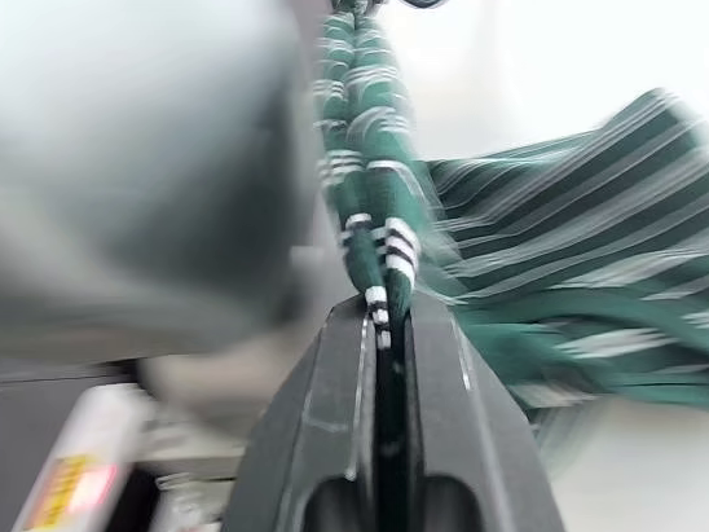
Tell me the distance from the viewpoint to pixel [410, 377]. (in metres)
Roughly 0.061 m

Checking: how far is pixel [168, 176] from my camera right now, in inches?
Roughly 5.5 in

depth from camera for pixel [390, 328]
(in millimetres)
Roughly 73 mm

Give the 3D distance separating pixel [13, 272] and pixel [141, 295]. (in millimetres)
Roughly 34 mm

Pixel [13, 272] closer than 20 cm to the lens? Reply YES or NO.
YES

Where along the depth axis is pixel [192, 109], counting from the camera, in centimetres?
Roughly 14.4 cm

